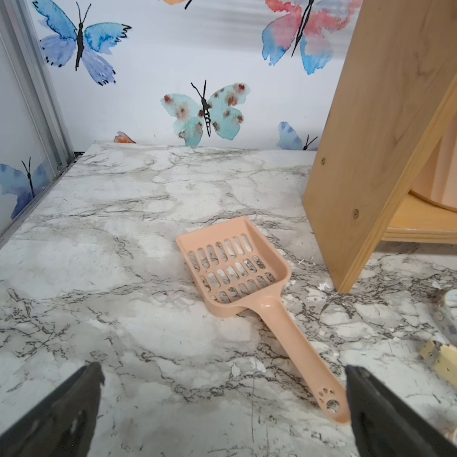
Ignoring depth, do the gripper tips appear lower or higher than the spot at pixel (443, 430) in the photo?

Higher

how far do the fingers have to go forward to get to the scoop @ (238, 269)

Around 152 millimeters

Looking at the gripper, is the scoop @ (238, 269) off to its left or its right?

Right

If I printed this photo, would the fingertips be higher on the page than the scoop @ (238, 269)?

No

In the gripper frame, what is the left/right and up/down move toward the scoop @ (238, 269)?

Right 19 millimeters; down 59 millimeters

